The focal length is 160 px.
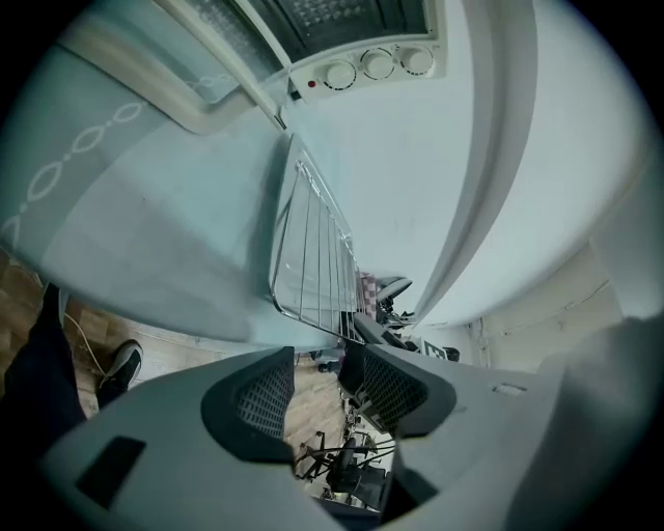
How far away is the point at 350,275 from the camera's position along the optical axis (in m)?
0.374

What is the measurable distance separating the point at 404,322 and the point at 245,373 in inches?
57.00

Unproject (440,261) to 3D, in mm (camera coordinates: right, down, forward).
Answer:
(928, -37, 1199)

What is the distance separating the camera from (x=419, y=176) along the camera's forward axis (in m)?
0.610

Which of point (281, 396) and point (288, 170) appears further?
point (288, 170)

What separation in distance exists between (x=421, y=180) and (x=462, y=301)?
1752 mm

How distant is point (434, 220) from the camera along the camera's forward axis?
0.829 meters

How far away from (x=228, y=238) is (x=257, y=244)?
31 mm

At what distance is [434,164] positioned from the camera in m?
0.546

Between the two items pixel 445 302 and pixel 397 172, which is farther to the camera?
pixel 445 302

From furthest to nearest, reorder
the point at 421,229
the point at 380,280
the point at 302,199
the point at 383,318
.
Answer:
the point at 380,280 > the point at 383,318 > the point at 421,229 > the point at 302,199

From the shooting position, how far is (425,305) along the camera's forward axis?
2.120 m

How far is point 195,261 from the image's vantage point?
0.256 ft

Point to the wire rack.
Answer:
(316, 243)

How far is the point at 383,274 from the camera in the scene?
56.96 inches

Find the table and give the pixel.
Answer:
(156, 228)

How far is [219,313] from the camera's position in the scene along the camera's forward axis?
91 mm

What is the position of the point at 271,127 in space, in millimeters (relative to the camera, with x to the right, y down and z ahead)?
(-76, -174, 150)

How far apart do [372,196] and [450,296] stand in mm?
1449
